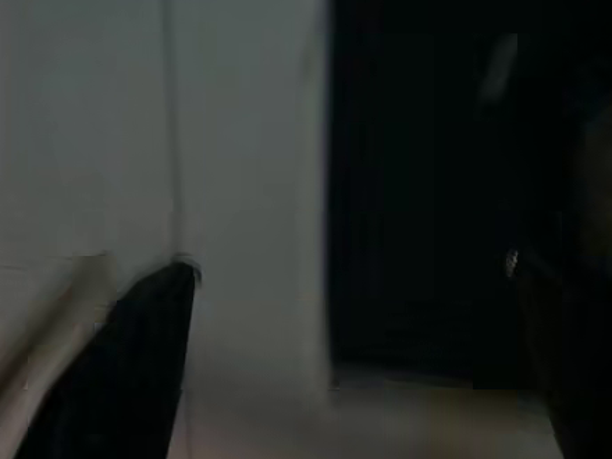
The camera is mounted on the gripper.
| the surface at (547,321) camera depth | 9.0 cm |
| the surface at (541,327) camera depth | 9.2 cm |
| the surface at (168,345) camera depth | 8.8 cm |
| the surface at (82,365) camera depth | 7.5 cm |
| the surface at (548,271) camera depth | 9.3 cm |
